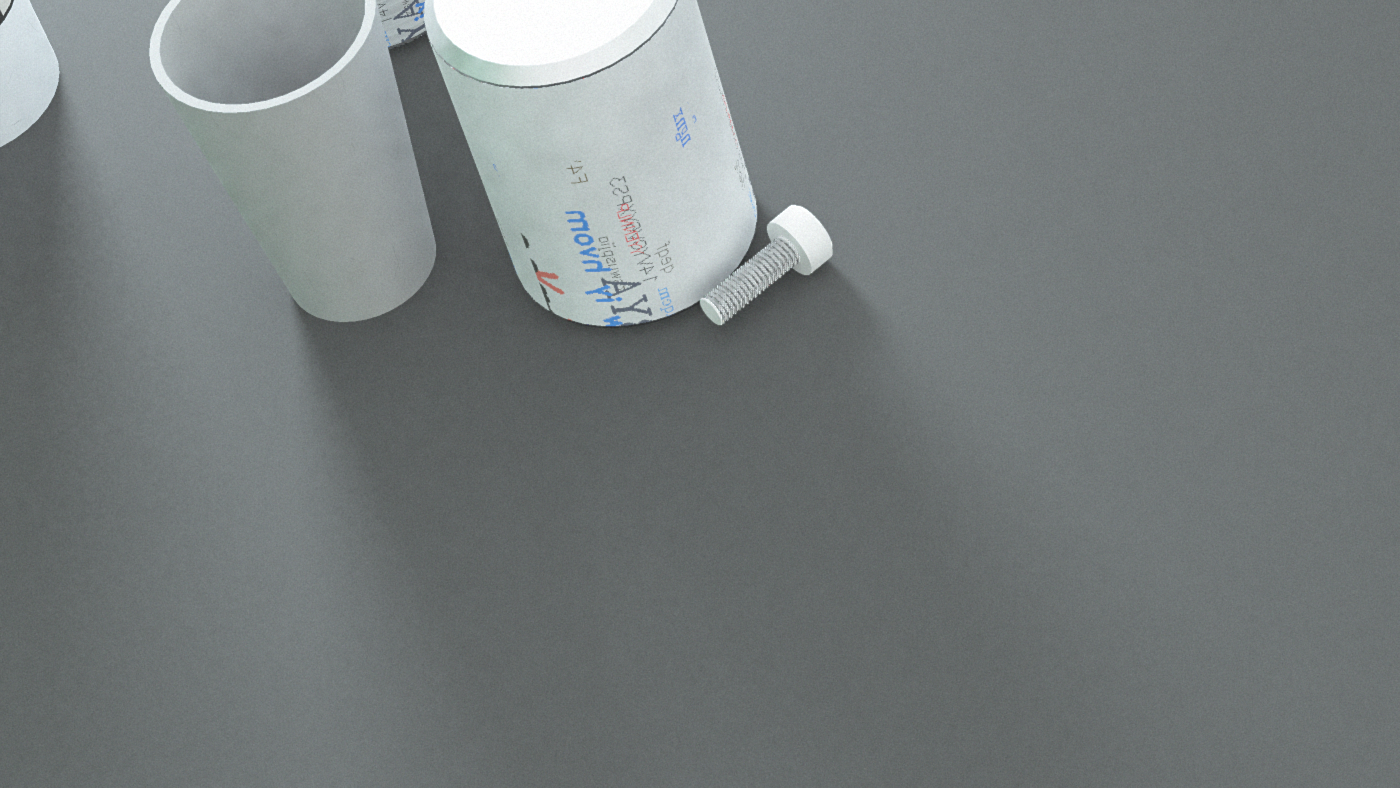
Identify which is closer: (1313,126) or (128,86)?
(1313,126)

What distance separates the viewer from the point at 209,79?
3.580ft

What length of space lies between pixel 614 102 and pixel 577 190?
0.111 ft

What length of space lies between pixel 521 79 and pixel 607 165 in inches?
1.56

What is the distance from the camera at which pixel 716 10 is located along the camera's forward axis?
1.174m

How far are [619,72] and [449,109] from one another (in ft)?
0.534

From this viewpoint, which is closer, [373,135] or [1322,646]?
[1322,646]

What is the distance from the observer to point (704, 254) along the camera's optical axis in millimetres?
1081

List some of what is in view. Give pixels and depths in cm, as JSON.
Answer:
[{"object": "cup", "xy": [305, 144], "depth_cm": 105.3}]

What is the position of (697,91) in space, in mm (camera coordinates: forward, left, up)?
(1048, 1, 84)

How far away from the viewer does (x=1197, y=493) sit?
1015 millimetres

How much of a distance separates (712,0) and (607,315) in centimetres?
13.8

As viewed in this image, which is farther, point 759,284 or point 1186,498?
point 759,284

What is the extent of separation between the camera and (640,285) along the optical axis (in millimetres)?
1078

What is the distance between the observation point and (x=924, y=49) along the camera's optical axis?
114.3cm

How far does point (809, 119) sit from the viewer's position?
3.723 ft

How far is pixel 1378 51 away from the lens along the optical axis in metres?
1.103

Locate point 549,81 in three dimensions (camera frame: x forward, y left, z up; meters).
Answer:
(1.015, 0.041, 0.084)
